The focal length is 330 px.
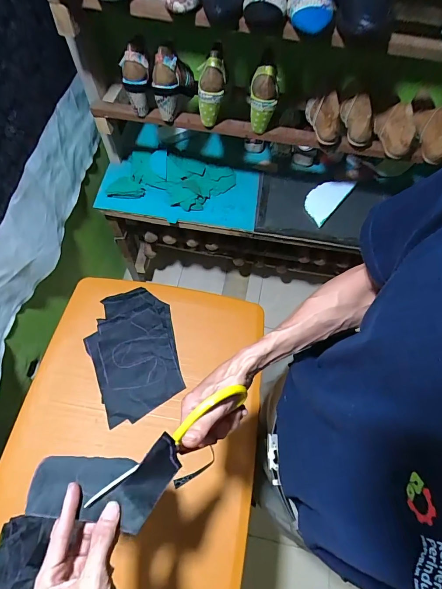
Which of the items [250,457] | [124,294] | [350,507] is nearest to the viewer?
[350,507]

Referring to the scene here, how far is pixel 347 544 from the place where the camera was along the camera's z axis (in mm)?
273

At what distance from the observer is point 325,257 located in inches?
48.93

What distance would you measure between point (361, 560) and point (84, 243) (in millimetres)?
1230

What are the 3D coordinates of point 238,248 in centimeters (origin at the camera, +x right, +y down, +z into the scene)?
(6.9, -18.5, 133.3)

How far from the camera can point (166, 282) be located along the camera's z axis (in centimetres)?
166.0

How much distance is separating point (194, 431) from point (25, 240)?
673mm

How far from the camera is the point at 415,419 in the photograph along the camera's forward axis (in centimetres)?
25.1

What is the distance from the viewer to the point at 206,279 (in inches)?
66.33

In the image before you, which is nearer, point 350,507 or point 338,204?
point 350,507

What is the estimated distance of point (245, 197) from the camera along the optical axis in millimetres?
1141

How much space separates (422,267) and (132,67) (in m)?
0.78

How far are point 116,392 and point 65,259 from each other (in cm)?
68.5

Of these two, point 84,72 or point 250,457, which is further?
point 84,72

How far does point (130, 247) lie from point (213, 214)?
18.31 inches

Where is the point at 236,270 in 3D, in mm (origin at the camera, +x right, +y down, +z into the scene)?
(78, -120, 1666)

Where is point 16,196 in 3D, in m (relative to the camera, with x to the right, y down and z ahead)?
(-0.462, -0.222, 0.749)

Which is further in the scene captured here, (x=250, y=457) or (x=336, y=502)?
(x=250, y=457)

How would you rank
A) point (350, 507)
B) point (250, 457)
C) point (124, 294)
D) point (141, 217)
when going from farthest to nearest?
point (141, 217), point (124, 294), point (250, 457), point (350, 507)

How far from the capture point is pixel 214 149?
1173 millimetres

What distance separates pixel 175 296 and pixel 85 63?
0.64m

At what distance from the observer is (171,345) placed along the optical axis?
2.484ft

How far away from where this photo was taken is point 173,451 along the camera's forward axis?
39.1 cm
